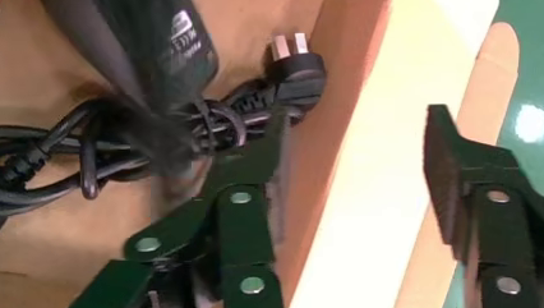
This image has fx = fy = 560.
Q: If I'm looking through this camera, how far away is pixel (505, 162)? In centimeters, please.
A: Its depth is about 12.6 centimeters.
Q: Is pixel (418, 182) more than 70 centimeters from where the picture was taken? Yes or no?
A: No
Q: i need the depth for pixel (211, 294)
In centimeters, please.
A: Estimated at 12.2 centimeters.
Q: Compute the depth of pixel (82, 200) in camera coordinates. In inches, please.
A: About 11.2 inches.
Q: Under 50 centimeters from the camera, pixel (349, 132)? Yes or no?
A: Yes
